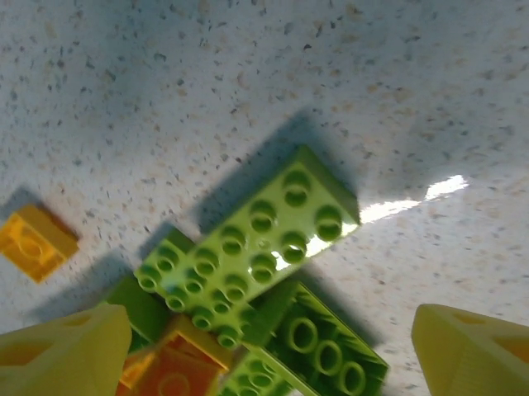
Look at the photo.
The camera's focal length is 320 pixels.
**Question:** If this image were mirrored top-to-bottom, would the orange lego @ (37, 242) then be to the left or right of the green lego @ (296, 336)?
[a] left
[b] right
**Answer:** [a] left

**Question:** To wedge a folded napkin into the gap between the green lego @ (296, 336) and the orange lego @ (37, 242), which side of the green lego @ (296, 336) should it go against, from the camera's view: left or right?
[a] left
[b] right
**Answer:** [a] left

